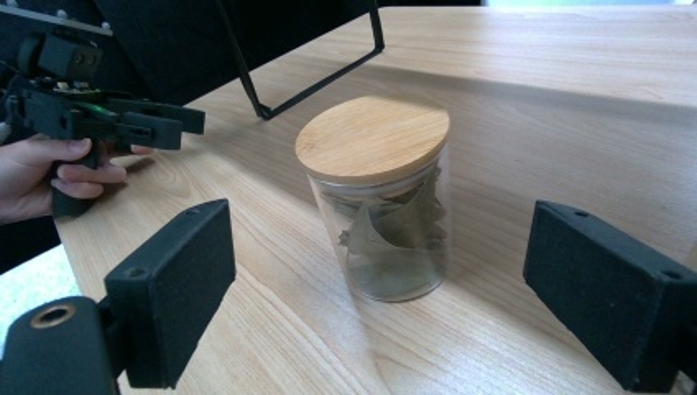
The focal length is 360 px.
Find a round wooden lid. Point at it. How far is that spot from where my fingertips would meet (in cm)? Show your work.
Where the fingertips would meet: pixel (375, 217), depth ≈ 11.2 cm
Round wooden lid: pixel (373, 139), depth ≈ 14.7 cm
Forward = object depth - fingertip depth = 14.7 - 11.2 = 3.5 cm
Right of the fingertips ≈ 0.2 cm
Down from the fingertips ≈ -3.0 cm
Total distance = √(forward² + right² + down²) = √(3.5² + 0.2² + (-3.0)²) = 4.6 cm
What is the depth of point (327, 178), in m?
0.138
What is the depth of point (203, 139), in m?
0.390
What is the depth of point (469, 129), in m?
0.291
